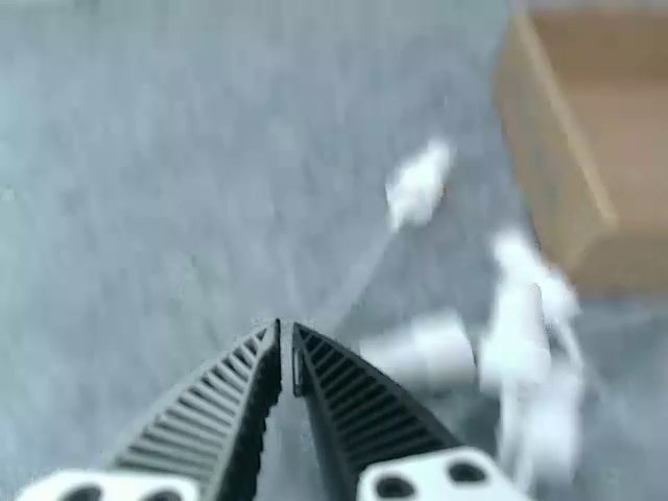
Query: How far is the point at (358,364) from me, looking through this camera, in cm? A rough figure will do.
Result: Close to 11 centimeters.
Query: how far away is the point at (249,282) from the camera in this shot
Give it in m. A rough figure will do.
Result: Roughly 0.20 meters.
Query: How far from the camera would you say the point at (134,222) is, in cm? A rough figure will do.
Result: The camera is 21 centimeters from the point at (134,222).
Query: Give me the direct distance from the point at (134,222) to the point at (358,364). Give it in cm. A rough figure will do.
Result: Looks like 15 centimeters.
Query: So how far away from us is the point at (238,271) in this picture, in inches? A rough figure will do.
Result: It's roughly 8 inches from the lens.
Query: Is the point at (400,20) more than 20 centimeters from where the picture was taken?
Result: Yes
